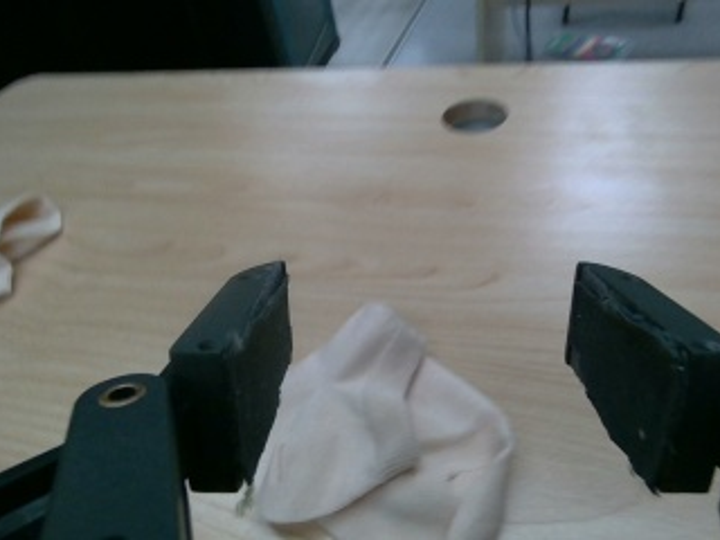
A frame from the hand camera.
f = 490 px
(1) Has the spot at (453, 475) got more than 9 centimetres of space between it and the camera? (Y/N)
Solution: Y
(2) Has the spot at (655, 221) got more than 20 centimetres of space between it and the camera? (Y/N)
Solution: Y
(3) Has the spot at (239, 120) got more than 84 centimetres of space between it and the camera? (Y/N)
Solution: N
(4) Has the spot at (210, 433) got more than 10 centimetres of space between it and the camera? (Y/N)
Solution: N
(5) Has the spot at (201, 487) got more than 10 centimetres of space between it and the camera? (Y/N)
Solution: N
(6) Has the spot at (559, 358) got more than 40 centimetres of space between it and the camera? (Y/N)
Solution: N
